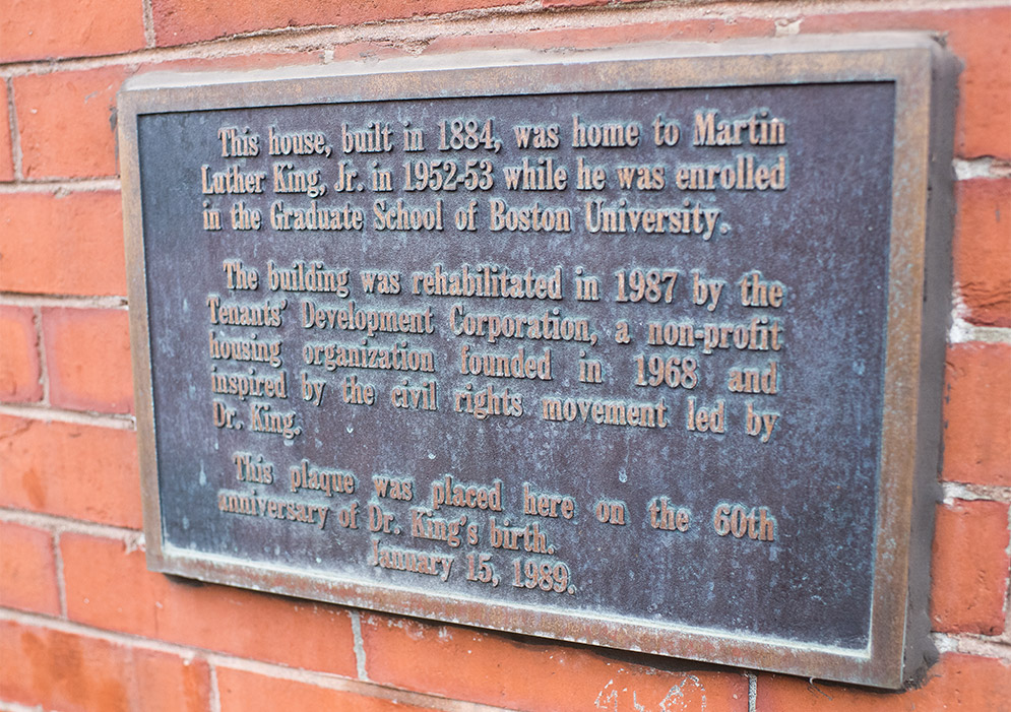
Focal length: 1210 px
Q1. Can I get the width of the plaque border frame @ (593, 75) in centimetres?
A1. 38.6 centimeters

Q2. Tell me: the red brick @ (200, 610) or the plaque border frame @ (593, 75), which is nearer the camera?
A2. the plaque border frame

